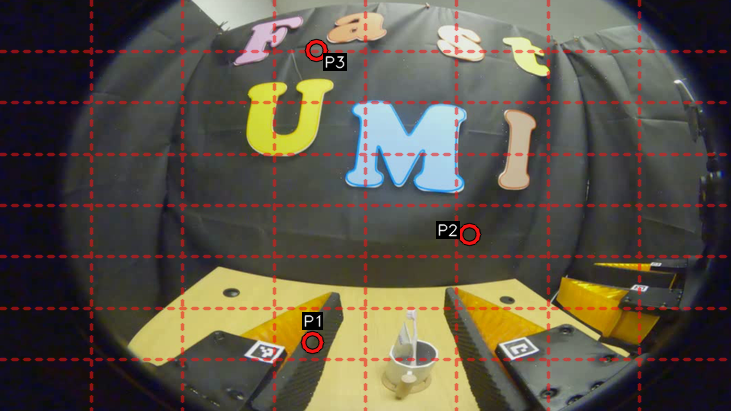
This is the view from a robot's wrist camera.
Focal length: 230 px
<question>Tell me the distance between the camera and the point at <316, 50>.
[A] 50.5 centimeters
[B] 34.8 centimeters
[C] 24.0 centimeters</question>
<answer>A</answer>
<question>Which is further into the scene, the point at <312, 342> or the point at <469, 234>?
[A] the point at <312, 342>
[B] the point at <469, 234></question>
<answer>B</answer>
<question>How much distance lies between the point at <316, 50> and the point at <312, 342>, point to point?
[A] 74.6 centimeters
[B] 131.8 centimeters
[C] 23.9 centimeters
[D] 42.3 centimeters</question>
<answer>A</answer>
